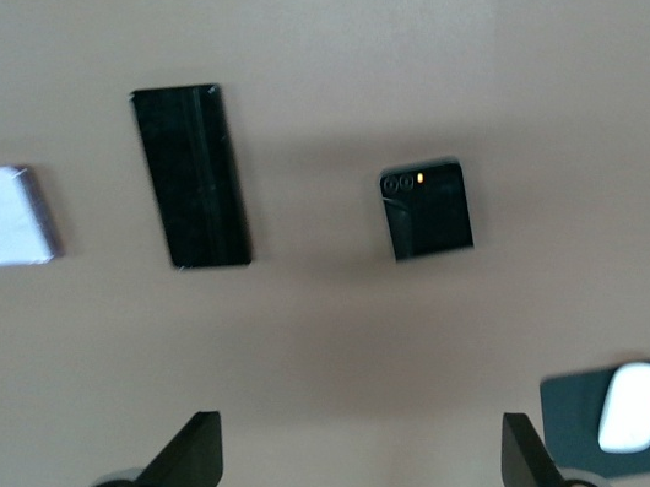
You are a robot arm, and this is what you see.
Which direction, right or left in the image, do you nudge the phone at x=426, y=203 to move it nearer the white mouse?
right
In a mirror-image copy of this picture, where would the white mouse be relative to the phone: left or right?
left
